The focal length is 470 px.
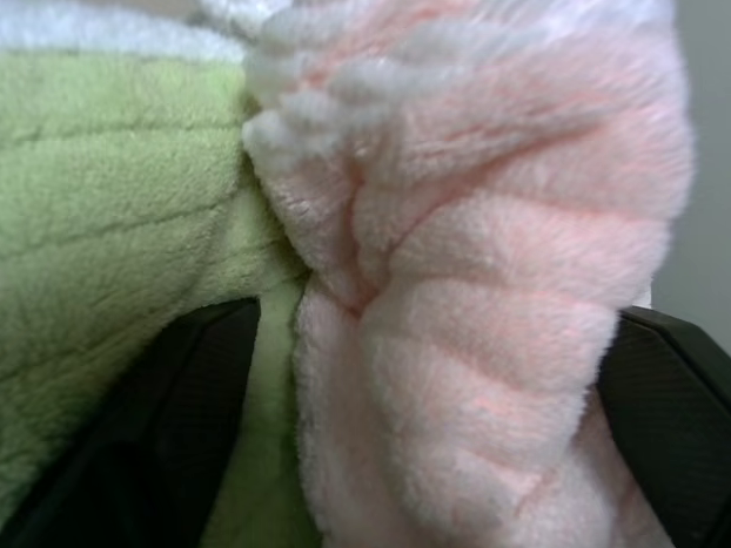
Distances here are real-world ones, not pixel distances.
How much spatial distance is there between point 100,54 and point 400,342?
5.9 cm

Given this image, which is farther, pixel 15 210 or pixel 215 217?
pixel 215 217

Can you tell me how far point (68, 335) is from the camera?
0.061 metres

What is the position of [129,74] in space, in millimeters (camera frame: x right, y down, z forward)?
(-34, -29, 66)

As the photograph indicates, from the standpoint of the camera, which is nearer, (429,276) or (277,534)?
(429,276)

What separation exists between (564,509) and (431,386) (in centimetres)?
3.1

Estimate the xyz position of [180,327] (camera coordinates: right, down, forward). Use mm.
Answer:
(-31, 9, 77)

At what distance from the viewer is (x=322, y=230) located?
0.271ft

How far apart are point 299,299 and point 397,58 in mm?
57

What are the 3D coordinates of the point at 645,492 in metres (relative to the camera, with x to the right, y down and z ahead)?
(0.047, 0.037, 0.076)

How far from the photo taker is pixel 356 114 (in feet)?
0.216

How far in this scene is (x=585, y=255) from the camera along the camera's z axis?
6.0cm

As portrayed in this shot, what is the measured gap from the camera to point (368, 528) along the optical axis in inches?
3.06

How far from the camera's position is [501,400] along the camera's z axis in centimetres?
6.1

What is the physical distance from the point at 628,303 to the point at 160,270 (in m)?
0.069

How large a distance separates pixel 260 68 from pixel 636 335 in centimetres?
7.7

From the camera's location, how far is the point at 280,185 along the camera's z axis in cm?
8.0

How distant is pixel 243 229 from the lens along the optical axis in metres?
0.086

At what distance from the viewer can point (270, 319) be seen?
9.9 centimetres

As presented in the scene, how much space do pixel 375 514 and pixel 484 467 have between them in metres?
0.025

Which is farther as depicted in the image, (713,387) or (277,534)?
(277,534)
